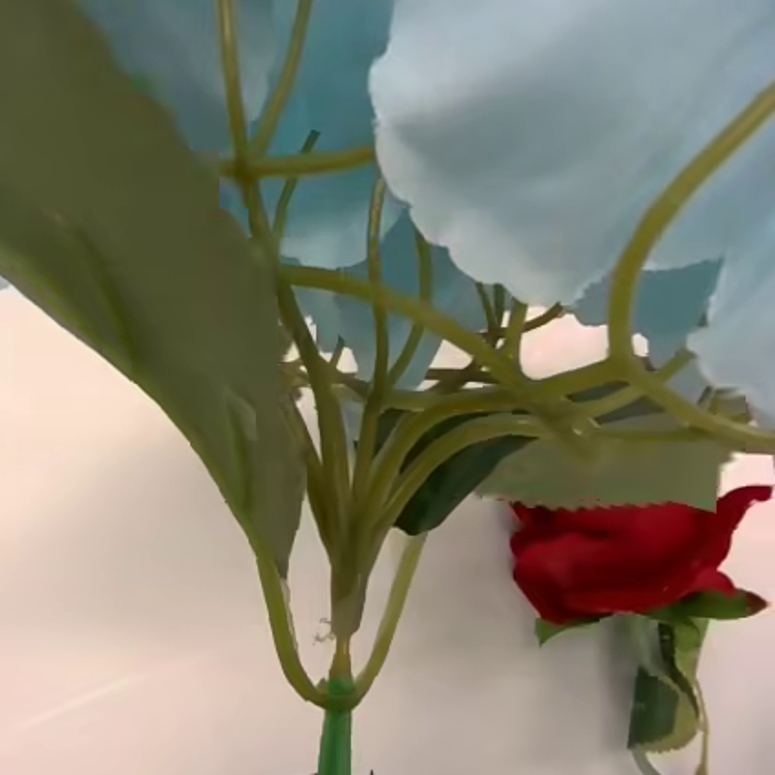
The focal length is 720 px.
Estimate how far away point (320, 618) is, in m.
0.262
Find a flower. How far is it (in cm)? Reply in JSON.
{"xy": [587, 562], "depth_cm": 24.0}
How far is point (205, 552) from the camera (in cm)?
25.5
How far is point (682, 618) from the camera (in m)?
0.249
